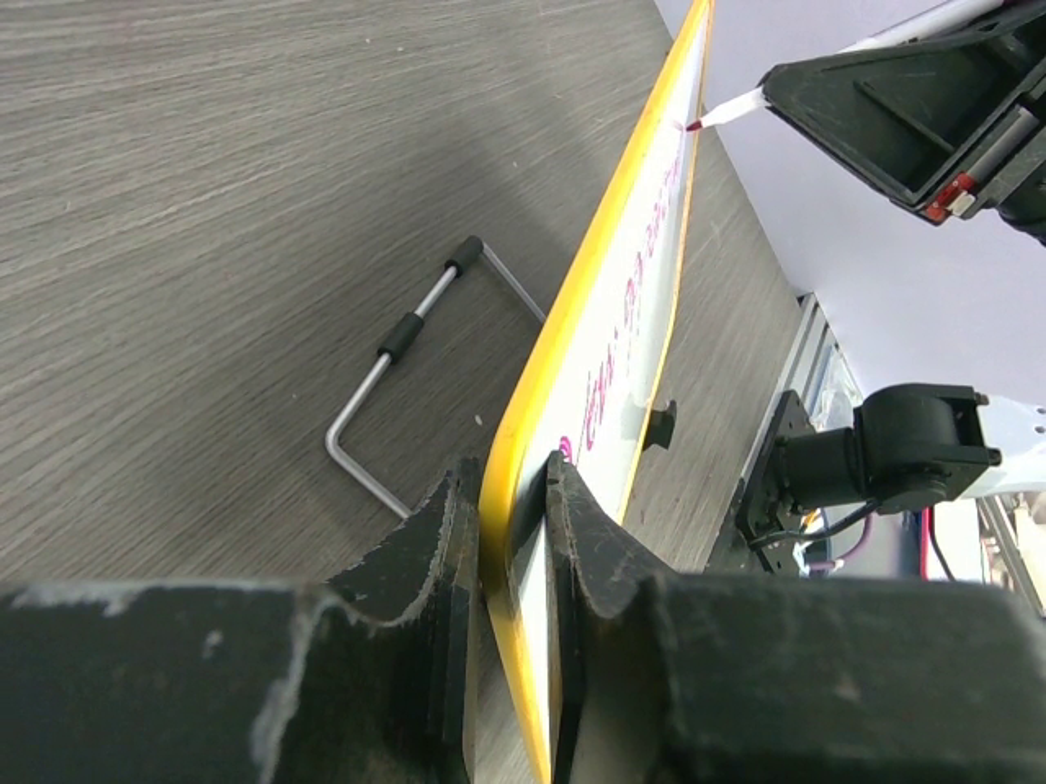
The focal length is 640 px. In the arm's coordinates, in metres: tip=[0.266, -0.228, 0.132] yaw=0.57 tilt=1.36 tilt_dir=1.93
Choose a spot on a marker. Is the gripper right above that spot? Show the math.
Marker: pixel (935, 23)
Where the gripper would land: (280, 542)
Error right in the picture: about 0.147 m
Error up in the picture: about 0.196 m
Picture right, in the arm's axes = (cos(yaw), sin(yaw)) = (cos(0.57), sin(0.57)) = (0.842, 0.540)
Picture up, in the arm's axes = (-sin(yaw), cos(yaw)) = (-0.540, 0.842)
Move = error right * picture right + error up * picture up = 0.147 * (0.842, 0.540) + 0.196 * (-0.540, 0.842) = (0.018, 0.244) m
New position = tip + move = (0.266, -0.228) + (0.018, 0.244) = (0.284, 0.016) m
Length of the move = sqrt(0.018^2 + 0.244^2) = 0.245 m
Lined up (within 0.02 m)? 0.245 >= 0.02, so no
